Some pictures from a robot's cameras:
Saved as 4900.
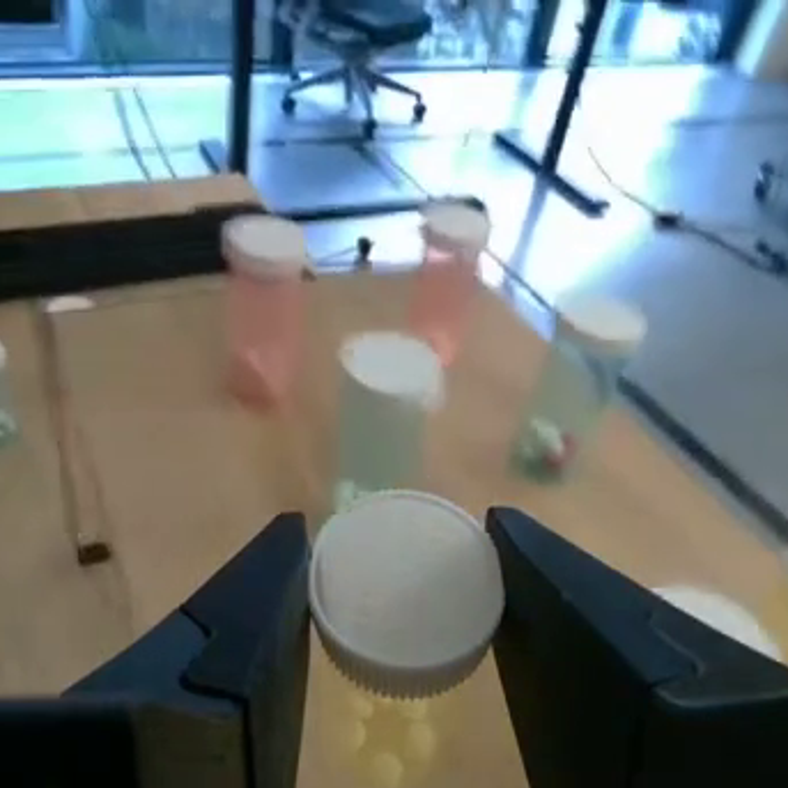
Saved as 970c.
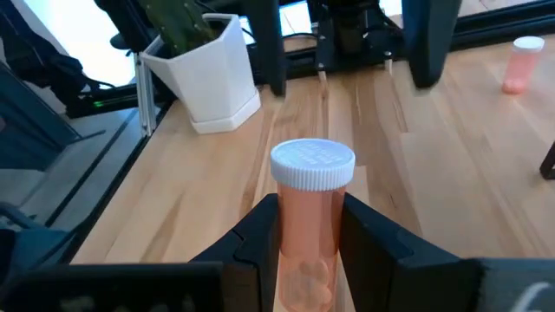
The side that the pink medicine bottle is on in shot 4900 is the left.
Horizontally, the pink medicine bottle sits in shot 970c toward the right.
